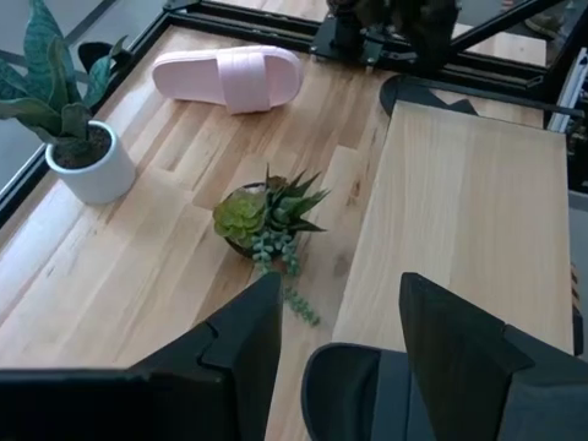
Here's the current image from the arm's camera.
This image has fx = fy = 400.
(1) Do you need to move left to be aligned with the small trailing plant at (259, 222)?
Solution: Yes
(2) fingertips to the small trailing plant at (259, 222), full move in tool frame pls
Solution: 7.6 cm left / 10.6 cm down / 35.3 cm forward
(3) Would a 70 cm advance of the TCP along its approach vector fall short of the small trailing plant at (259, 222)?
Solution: No
